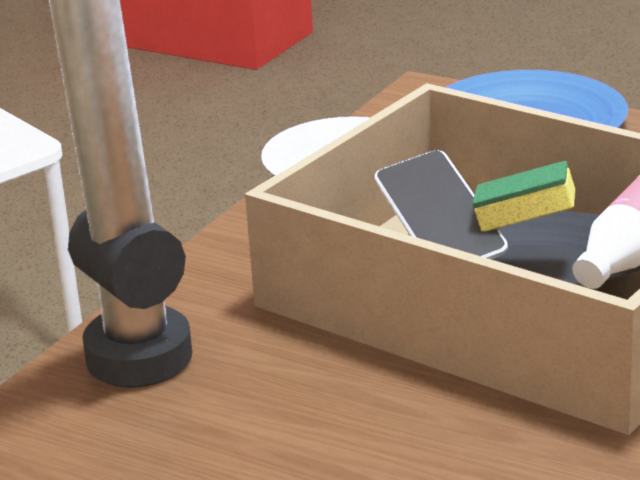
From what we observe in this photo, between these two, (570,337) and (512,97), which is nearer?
(570,337)

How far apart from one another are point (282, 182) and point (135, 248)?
197mm

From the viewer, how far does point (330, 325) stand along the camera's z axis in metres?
1.56

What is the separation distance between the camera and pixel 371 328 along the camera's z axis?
1.53 metres

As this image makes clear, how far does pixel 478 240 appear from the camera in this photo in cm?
153.3

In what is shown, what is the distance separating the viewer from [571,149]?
166.8cm

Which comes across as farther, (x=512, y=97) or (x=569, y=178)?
(x=512, y=97)

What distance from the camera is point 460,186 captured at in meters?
1.58

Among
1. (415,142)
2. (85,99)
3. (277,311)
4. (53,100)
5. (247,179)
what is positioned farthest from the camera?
(53,100)

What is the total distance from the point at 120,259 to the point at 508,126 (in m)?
0.47

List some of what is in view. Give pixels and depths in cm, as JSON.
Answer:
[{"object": "sponge", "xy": [524, 196], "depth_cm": 152.0}]

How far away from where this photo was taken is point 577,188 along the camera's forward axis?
5.522 ft

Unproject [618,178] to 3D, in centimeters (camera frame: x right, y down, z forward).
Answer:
(29.2, -6.0, 164.7)

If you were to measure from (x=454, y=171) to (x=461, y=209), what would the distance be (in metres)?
0.05

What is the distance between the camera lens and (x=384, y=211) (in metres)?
1.74

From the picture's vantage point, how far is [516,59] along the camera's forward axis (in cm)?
446.2

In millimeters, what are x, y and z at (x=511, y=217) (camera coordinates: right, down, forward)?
(174, -20, 1528)

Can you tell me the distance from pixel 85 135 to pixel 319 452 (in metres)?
0.33
